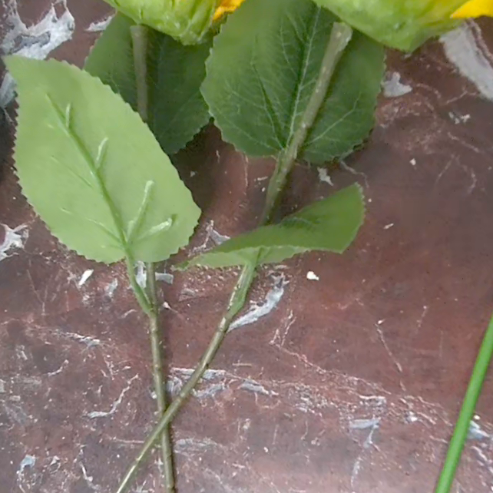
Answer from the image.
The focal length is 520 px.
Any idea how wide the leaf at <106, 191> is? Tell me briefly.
Best guess: 6.0cm.
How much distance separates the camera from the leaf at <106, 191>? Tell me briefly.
Maybe 22.3cm.
